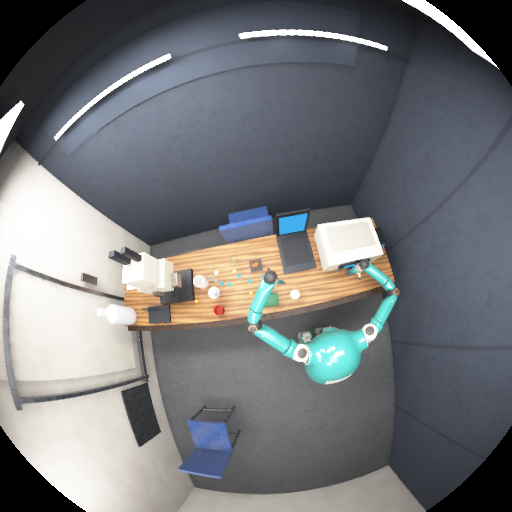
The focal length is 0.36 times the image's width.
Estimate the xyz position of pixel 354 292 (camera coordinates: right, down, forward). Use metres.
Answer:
(0.793, 0.294, 1.326)

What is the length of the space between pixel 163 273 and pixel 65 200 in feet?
4.744

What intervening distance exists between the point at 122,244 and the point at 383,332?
356.1 cm

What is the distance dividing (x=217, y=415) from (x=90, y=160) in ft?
10.248

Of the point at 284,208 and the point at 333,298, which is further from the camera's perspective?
the point at 284,208

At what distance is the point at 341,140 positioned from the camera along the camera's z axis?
1348 millimetres

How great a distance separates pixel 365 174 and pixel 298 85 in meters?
1.414

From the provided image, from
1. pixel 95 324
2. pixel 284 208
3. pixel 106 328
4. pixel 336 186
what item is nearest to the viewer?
pixel 95 324

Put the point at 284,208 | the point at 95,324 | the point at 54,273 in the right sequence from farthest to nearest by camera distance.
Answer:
1. the point at 284,208
2. the point at 95,324
3. the point at 54,273

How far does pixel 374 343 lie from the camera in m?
1.789

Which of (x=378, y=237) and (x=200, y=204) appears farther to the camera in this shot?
(x=200, y=204)

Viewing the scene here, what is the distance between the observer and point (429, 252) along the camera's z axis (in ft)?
3.511

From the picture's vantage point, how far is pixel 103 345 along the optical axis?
4.222 ft

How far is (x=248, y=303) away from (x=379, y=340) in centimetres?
178.4

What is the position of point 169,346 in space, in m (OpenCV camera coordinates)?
(-1.171, 1.226, 2.111)

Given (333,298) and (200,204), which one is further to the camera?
(200,204)

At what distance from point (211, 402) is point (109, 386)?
1.272m

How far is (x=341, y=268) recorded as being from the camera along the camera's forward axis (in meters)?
1.316

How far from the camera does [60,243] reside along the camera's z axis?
1009 mm

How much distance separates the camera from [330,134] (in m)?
1.287

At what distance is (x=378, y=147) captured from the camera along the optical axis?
1.389 m

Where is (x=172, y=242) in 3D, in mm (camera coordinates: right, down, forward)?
(-1273, -206, 2622)

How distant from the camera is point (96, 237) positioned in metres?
1.544
